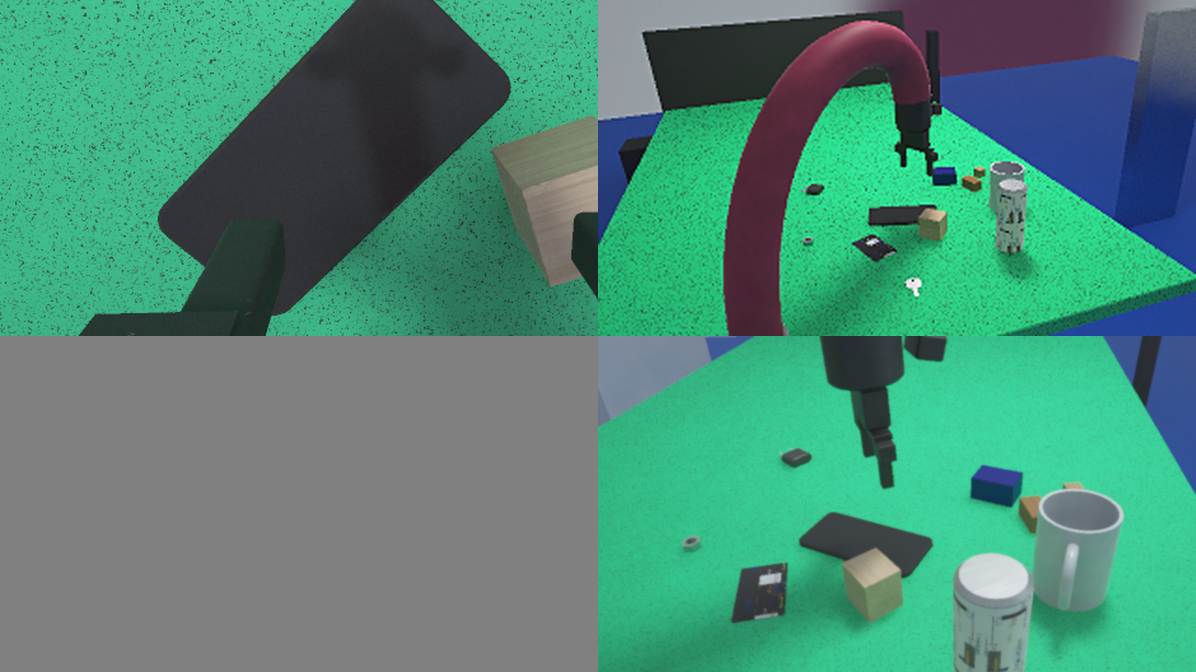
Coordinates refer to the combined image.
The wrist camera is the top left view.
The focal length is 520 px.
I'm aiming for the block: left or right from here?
Right

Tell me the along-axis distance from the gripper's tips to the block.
Approx. 6.7 centimetres

